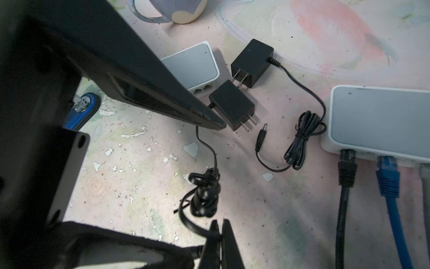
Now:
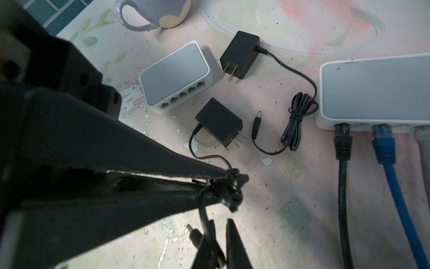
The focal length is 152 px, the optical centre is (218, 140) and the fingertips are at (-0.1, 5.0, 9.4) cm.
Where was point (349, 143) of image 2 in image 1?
[353, 170]
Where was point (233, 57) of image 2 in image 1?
[245, 64]
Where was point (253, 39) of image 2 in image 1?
[267, 50]
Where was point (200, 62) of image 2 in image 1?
[209, 64]
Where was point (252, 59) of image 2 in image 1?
[263, 69]
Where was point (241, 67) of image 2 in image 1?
[251, 76]
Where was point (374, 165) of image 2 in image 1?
[376, 196]
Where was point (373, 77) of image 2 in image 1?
[383, 107]
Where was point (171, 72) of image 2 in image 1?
[179, 70]
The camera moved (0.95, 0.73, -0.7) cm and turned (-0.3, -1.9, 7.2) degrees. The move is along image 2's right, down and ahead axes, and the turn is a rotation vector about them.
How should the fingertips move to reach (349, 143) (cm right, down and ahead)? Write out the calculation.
In image 1: (353, 170)
Lens distortion: small
Corrected for the turn = (353, 170) rotated by (0.3, 1.9, -7.2) degrees = (365, 152)
Parallax in x = 365 − 349 = 16 px
Pixels from centre = 365 − 218 = 147 px
Depth = (focal length × move right − pixels from centre × move ahead) ÷ parallax = (152 × 0.95 − 147 × (-0.7)) ÷ 16 = (144.4 − (-102.9)) ÷ 16 = 247.3 ÷ 16 = 15.5 cm
Right of the camera = (x − centre x) × depth ÷ focal length = (349 − 218) × 15.5 ÷ 152 = 13.4 cm
Down from the camera = (y − centre y) × depth ÷ focal length = (143 − 140) × 15.5 ÷ 152 = 0.3 cm
From the fingertips = (right, down, depth) − fingertips = (13.4, 0.3, 15.5) − (-0.1, 5.0, 9.4) = (13.5, -4.7, 6.1) cm
If I closed now, would that point be between the fingertips? no
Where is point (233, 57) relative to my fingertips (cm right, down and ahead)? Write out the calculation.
In image 1: (245, 64)
Lens distortion: small
Corrected for the turn = (245, 64) rotated by (0.3, 1.9, -7.2) degrees = (240, 59)
Parallax in x = 240 − 233 = 7 px, too small to triangulate
Depth by eye ≈ 20.4 cm
Right of the camera ≈ 2.1 cm
Down from the camera ≈ -10.5 cm
From the fingertips = (right, down, depth) − fingertips = (2.1, -10.5, 20.4) − (-0.1, 5.0, 9.4) = (2.2, -15.5, 11.0) cm
If I closed now, would that point be between the fingertips? no
